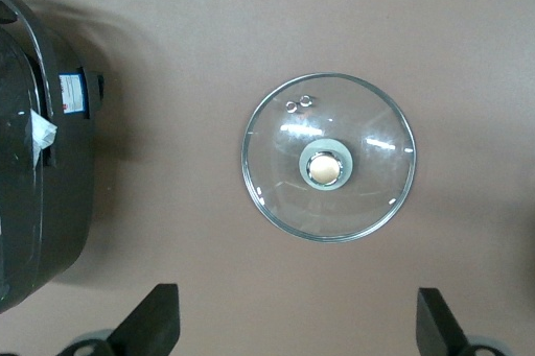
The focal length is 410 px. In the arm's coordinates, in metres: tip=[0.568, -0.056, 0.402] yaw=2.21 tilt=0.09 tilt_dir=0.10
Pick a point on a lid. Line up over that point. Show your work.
Lid: at (328, 149)
Where the gripper would land: (328, 161)
Gap right in the picture ≈ 0.000 m
Gap up in the picture ≈ 0.014 m
Picture right, in the arm's axes = (cos(yaw), sin(yaw)) = (cos(2.21), sin(2.21)) = (-0.597, 0.803)
Picture up, in the arm's axes = (-sin(yaw), cos(yaw)) = (-0.803, -0.597)
Move = gap right × picture right + gap up × picture up = 0.000 × (-0.597, 0.803) + 0.014 × (-0.803, -0.597) = (-0.011, -0.008) m
New position = tip + move = (0.568, -0.056) + (-0.011, -0.008) = (0.557, -0.064) m
Length of the move = √((-0.011)² + (-0.008)²) = 0.014 m
Lined up to begin with (within 0.02 m)? 0.014 < 0.02, so yes
